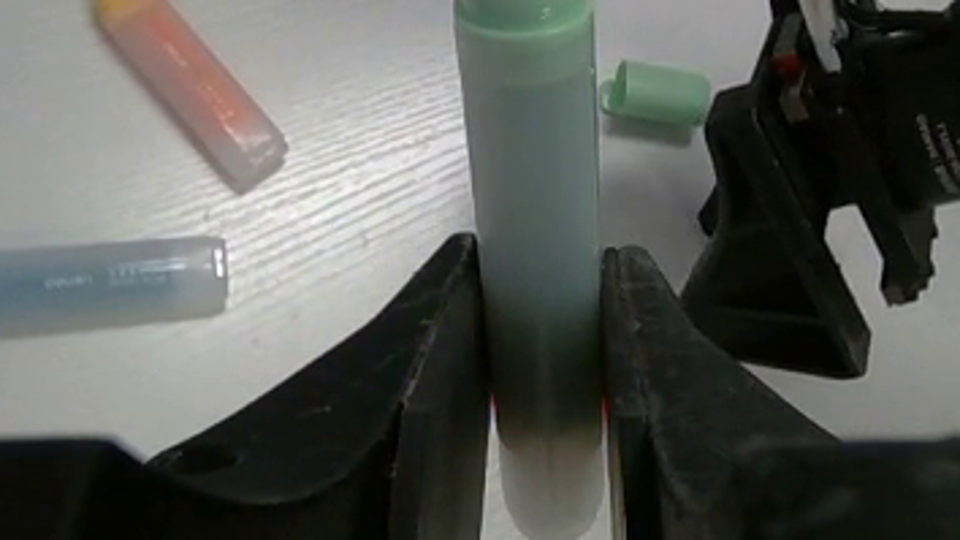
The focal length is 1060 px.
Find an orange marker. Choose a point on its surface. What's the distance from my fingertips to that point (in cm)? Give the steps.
Where the fingertips would meet: at (549, 261), depth ≈ 14.9 cm
Orange marker: at (145, 28), depth ≈ 37.3 cm
Forward = object depth - fingertip depth = 37.3 - 14.9 = 22.4 cm
Right of the fingertips ≈ -15.2 cm
Down from the fingertips ≈ -5.8 cm
Distance = √(forward² + right² + down²) = √(22.4² + (-15.2)² + (-5.8)²) = 27.7 cm
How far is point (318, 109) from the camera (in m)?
0.40
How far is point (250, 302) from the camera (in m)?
0.36
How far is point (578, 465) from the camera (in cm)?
7.3
